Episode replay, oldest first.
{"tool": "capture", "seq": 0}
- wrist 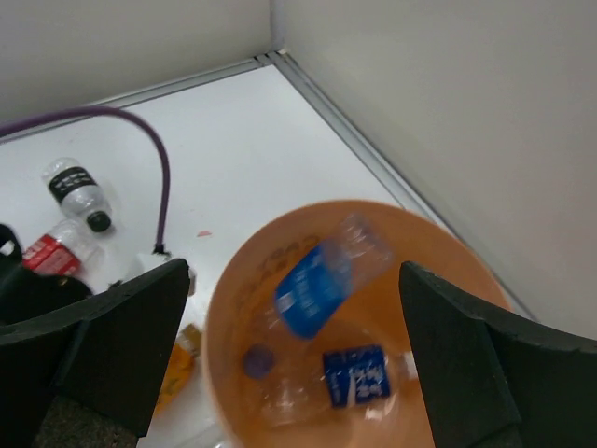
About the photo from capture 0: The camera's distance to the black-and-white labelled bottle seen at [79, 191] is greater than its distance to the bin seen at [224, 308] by 24.1 cm.
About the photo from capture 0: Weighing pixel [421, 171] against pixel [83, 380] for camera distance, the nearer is pixel [83, 380].
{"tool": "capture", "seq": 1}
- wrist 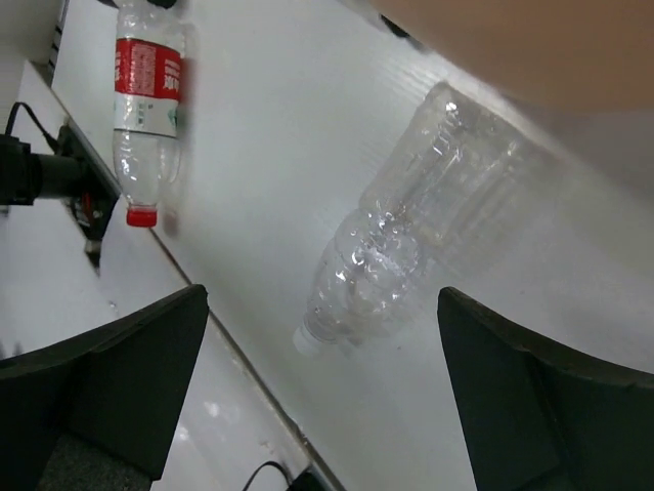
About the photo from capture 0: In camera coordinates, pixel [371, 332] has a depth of 46.1 cm.
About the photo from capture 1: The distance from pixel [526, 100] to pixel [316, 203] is 17.3 cm.
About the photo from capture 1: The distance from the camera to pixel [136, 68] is 40.1 cm.
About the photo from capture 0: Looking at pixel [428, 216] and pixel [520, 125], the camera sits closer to pixel [520, 125].
